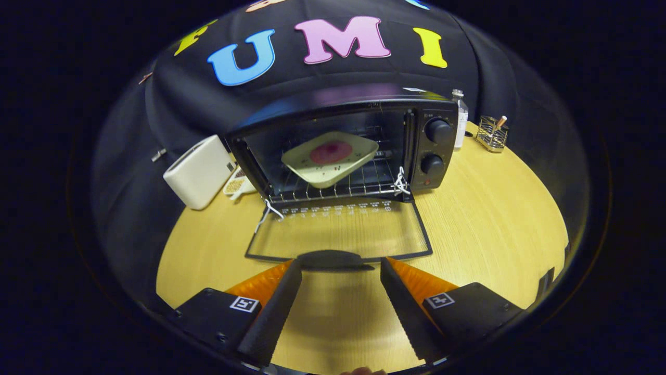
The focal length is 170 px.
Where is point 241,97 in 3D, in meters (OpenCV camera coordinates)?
(-0.417, -0.479, 0.526)

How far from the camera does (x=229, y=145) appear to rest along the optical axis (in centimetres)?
20.6

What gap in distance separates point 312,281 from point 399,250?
0.130 m

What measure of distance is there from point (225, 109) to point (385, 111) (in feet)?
2.470

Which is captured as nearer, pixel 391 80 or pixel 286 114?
pixel 286 114

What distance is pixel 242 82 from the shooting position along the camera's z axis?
473 millimetres

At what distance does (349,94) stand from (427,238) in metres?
0.268

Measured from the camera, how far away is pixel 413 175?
0.238 m

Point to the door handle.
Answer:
(333,259)

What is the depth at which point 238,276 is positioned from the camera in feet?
0.715

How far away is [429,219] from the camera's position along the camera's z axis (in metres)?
0.245

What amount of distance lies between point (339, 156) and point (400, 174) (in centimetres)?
10.9

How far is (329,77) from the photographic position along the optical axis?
1.726ft

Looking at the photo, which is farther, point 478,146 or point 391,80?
point 391,80

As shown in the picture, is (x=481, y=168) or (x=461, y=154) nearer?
(x=481, y=168)

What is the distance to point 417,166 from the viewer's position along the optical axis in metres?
0.224

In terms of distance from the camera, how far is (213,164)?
15.88 inches

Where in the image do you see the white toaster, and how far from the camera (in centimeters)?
(200, 171), 35.7 centimeters

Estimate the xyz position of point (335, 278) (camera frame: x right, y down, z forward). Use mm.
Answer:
(-4, 129, 201)
